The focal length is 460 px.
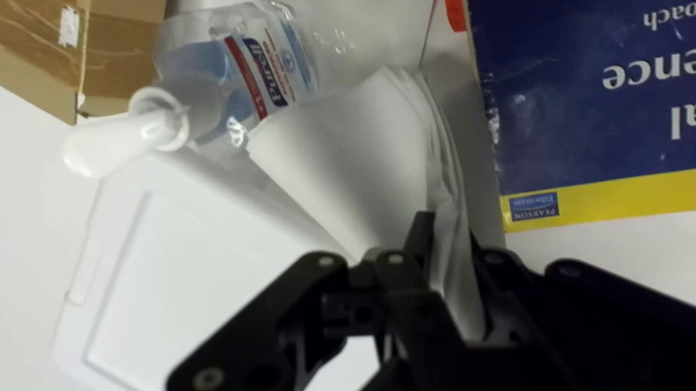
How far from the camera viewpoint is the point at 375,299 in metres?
0.118

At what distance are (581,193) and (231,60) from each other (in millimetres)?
193

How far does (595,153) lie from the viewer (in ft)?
0.780

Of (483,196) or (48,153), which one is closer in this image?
(483,196)

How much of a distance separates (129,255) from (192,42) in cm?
11.2

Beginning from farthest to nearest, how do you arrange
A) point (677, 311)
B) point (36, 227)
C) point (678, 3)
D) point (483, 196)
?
point (36, 227), point (483, 196), point (678, 3), point (677, 311)

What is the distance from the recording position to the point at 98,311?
10.05 inches

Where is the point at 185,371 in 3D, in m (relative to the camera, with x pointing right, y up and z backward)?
(-0.031, -0.033, -0.086)

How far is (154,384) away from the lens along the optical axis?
0.910ft

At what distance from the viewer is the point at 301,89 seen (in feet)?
0.868

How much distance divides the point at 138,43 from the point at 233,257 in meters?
0.151

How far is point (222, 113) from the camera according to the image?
19.6 cm

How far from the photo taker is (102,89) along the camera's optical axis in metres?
0.280

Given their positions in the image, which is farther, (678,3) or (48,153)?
(48,153)

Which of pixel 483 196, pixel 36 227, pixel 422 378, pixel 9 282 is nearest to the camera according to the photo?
pixel 422 378

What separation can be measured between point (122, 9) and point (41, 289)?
1.138ft

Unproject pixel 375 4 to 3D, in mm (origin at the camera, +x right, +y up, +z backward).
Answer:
(16, 113, -269)

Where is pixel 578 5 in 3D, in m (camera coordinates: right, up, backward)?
(0.106, 0.088, -0.211)

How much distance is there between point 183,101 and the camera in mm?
172

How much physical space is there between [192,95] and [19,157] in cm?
31.0

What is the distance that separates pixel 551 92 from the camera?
0.229 m

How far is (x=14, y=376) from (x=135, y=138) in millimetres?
594

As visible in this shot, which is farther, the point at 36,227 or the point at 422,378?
the point at 36,227
